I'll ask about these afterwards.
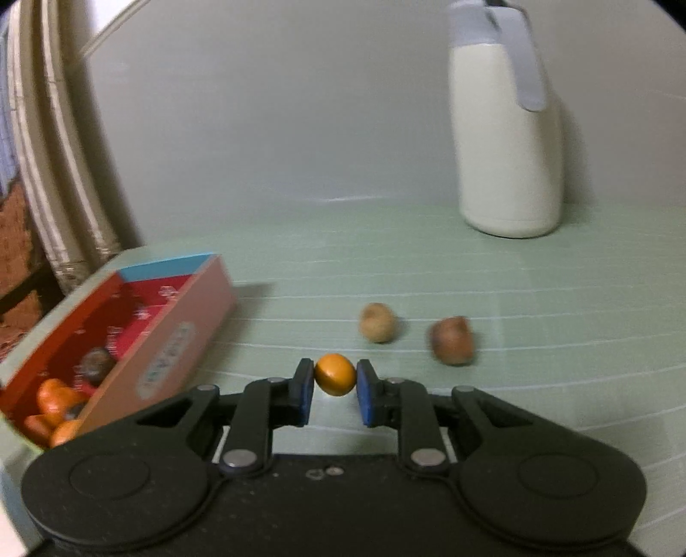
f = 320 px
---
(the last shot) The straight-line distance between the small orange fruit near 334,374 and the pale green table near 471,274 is 20 cm.
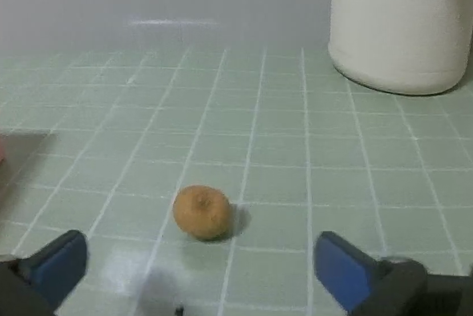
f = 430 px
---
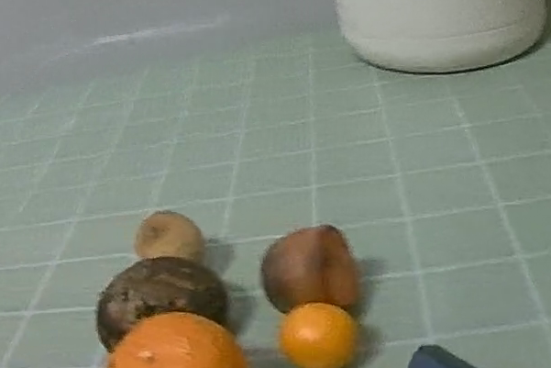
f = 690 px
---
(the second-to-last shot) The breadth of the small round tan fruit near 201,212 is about 3 cm.
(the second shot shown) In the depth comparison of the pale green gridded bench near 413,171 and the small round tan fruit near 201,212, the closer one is the small round tan fruit.
